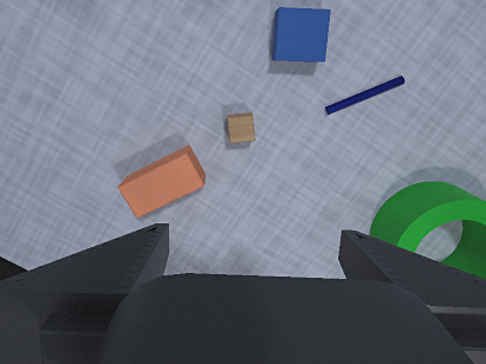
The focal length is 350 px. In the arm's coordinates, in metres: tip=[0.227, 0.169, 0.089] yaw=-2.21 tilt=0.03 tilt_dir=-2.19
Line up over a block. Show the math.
Block: pixel (240, 128)
Where the gripper would land: (234, 139)
Offset right in the image ≈ 0.006 m
Offset up in the image ≈ 0.009 m
Image right, in the arm's axes = (cos(yaw), sin(yaw)) = (cos(-2.21), sin(-2.21)) = (-0.597, -0.803)
Image up, in the arm's axes = (-sin(yaw), cos(yaw)) = (0.803, -0.597)
Move = offset right × image right + offset up × image up = 0.006 × (-0.597, -0.803) + 0.009 × (0.803, -0.597) = (0.004, -0.010) m
Target = tip + move = (0.227, 0.169) + (0.004, -0.010) = (0.231, 0.159) m
Length of the move = √(0.004² + (-0.010)²) = 0.011 m
Lined up already (within 0.02 m)? 0.011 < 0.02, so yes
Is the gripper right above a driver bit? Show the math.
Driver bit: pixel (364, 95)
Where the gripper would land: (234, 139)
Offset right in the image ≈ 0.115 m
Offset up in the image ≈ 0.038 m
Image right, in the arm's axes = (cos(yaw), sin(yaw)) = (cos(-2.21), sin(-2.21)) = (-0.597, -0.803)
Image up, in the arm's axes = (-sin(yaw), cos(yaw)) = (0.803, -0.597)
Move = offset right × image right + offset up × image up = 0.115 × (-0.597, -0.803) + 0.038 × (0.803, -0.597) = (-0.038, -0.115) m
Target = tip + move = (0.227, 0.169) + (-0.038, -0.115) = (0.189, 0.054) m
Length of the move = √((-0.038)² + (-0.115)²) = 0.121 m
Lined up (within 0.02 m)? 0.121 ≥ 0.02, so no
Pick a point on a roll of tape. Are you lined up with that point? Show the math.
Roll of tape: pixel (445, 205)
Where the gripper would land: (234, 139)
Offset right in the image ≈ 0.176 m
Offset up in the image ≈ -0.047 m
Image right, in the arm's axes = (cos(yaw), sin(yaw)) = (cos(-2.21), sin(-2.21)) = (-0.597, -0.803)
Image up, in the arm's axes = (-sin(yaw), cos(yaw)) = (0.803, -0.597)
Move = offset right × image right + offset up × image up = 0.176 × (-0.597, -0.803) + (-0.047) × (0.803, -0.597) = (-0.143, -0.113) m
Target = tip + move = (0.227, 0.169) + (-0.143, -0.113) = (0.084, 0.056) m
Length of the move = √((-0.143)² + (-0.113)²) = 0.182 m
Lined up (within 0.02 m)? 0.182 ≥ 0.02, so no
